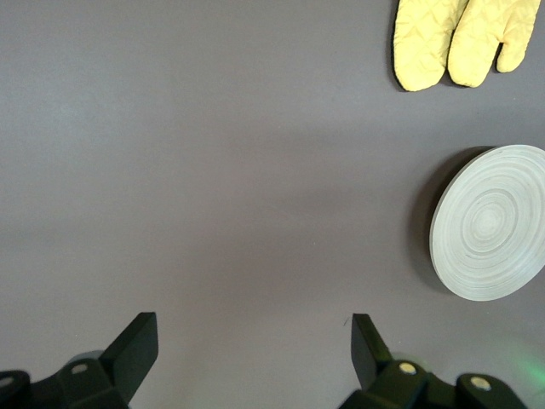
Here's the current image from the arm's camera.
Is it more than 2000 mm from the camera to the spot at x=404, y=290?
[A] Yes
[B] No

[B]

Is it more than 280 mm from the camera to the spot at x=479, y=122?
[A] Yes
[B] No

[A]

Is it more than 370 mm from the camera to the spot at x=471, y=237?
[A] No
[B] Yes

[B]

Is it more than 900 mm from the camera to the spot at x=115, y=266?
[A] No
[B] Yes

[A]

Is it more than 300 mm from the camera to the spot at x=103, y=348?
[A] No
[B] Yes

[B]

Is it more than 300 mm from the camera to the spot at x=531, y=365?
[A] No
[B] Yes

[B]

